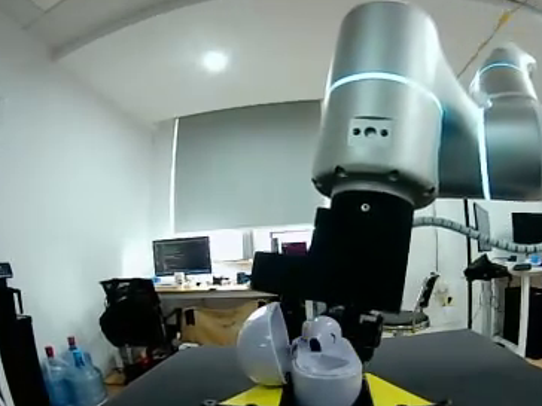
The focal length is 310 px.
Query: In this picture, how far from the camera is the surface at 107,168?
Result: The surface at 107,168 sits about 259.5 centimeters away.
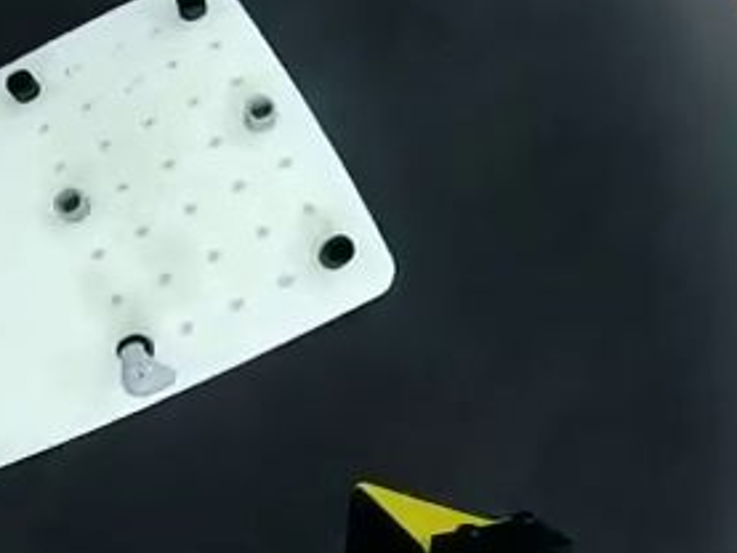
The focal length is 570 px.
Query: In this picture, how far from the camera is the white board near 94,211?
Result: The white board near 94,211 sits about 19.4 centimeters away.
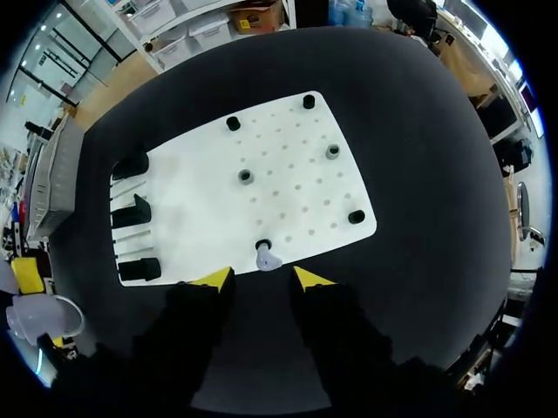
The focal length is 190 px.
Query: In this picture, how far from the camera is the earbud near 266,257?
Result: The earbud near 266,257 sits about 12.0 centimeters away.
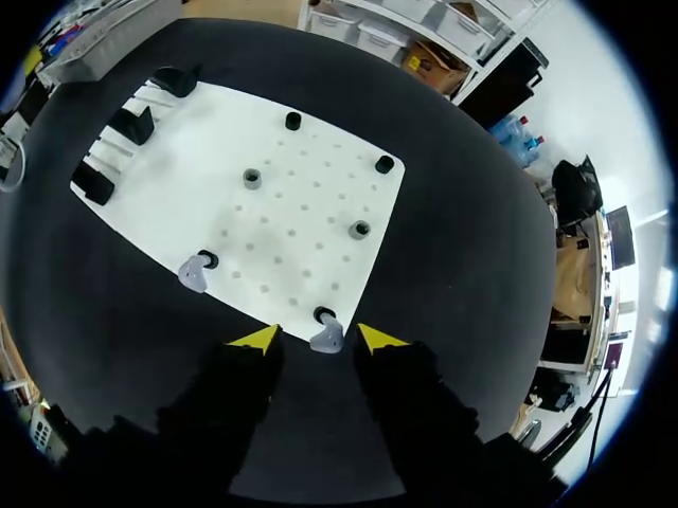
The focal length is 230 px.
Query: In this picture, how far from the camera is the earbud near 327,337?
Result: The earbud near 327,337 sits about 10.7 centimeters away.
